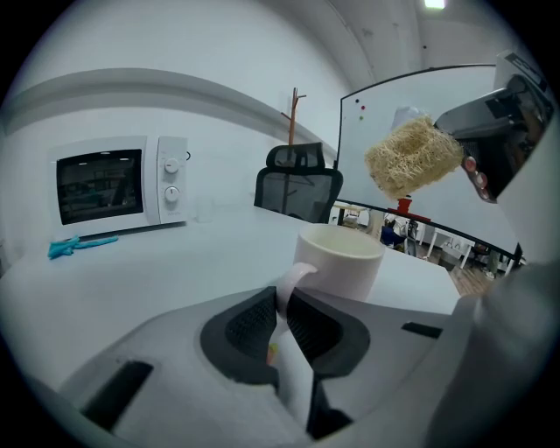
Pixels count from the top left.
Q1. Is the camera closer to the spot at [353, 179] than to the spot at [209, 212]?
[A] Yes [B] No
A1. B

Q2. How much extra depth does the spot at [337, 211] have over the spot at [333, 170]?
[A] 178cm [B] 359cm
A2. A

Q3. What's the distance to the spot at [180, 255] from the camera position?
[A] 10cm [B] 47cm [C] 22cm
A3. C

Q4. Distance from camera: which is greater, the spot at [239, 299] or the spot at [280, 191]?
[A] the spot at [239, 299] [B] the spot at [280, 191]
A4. B

